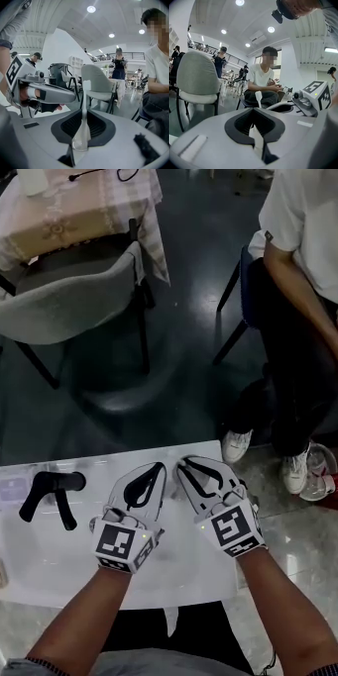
Length of the straight line joining point (235, 87) and point (229, 56), in m?
=> 4.43 m or so.
Length of the straight line joining point (261, 89) and point (251, 91), in m?
=> 0.14 m or so.
Length of the straight line joining point (218, 112) and point (291, 50), in m?
=> 4.97 m or so.
I'd like to know which is nearer the camera: point (291, 50) or point (261, 89).
=> Point (261, 89), I think.
Please report the distance between the lens and point (235, 87). Report lengths in m.
=> I'd say 2.46 m.
Between point (289, 91) and point (218, 112), what's closest to the camera?
=> Point (218, 112) is in front.
Could you check if point (229, 56) is closer to the camera than 7 m?
=> Yes
depth from camera for point (251, 91)
Report lengths in m.
=> Depth: 0.60 m.
